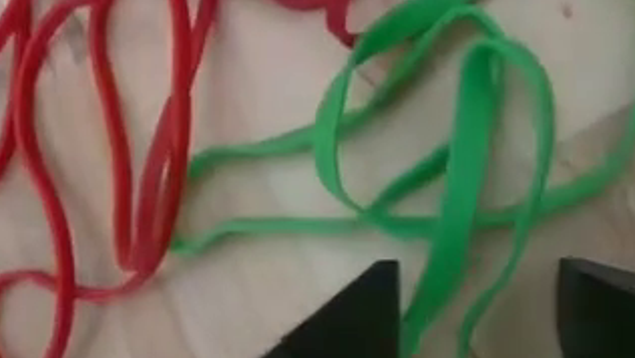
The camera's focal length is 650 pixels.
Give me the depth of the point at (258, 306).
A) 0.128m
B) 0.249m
A
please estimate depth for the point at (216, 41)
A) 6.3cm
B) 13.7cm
B
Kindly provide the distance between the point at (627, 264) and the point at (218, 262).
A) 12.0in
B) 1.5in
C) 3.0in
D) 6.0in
C
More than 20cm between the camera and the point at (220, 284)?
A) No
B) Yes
A
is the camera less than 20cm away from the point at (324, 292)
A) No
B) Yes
B
